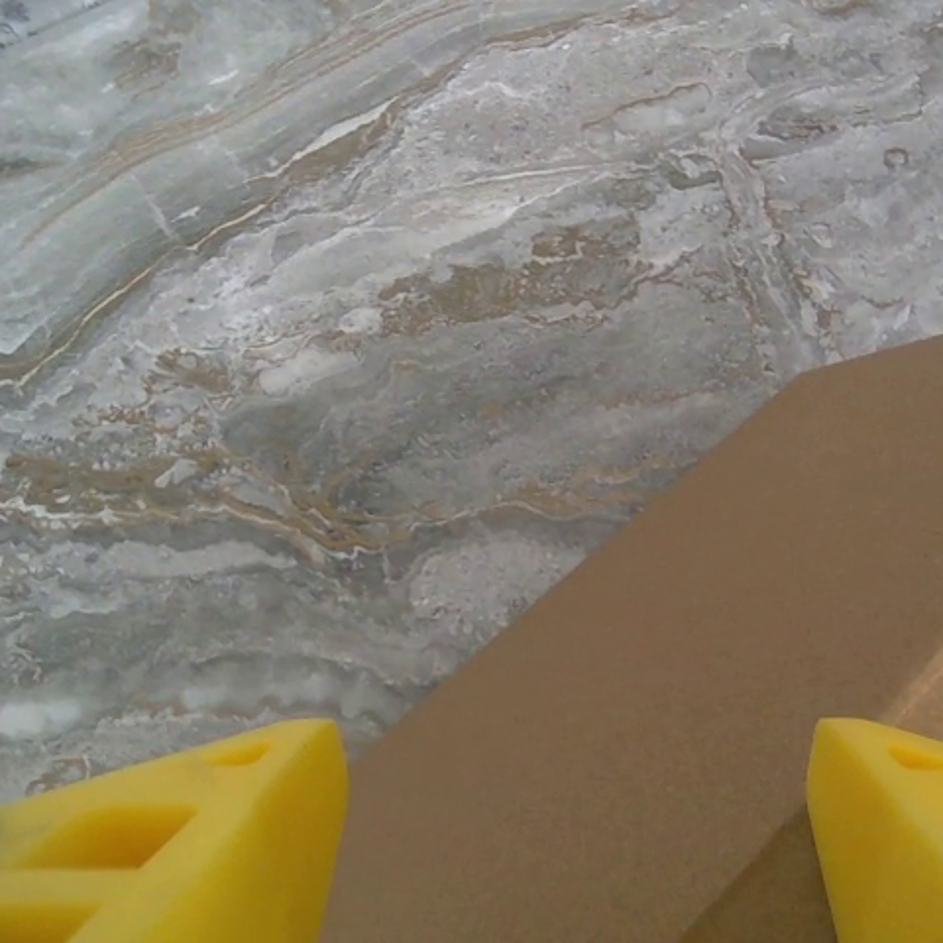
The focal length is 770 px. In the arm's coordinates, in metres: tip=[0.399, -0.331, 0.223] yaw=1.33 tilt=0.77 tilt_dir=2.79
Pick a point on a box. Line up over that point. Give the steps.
Box: pixel (934, 545)
Spot straight below the gripper: (543, 748)
Error right in the image ≈ 0.066 m
Error up in the image ≈ 0.035 m
Image right, in the arm's axes = (cos(yaw), sin(yaw)) = (cos(1.33), sin(1.33)) = (0.238, 0.971)
Image up, in the arm's axes = (-sin(yaw), cos(yaw)) = (-0.971, 0.238)
Move = error right × image right + error up × image up = 0.066 × (0.238, 0.971) + 0.035 × (-0.971, 0.238) = (-0.018, 0.072) m
Target = tip + move = (0.399, -0.331) + (-0.018, 0.072) = (0.381, -0.259) m
Length of the move = √((-0.018)² + 0.072²) = 0.074 m
Lined up before moving (within 0.02 m)? 0.074 ≥ 0.02, so no
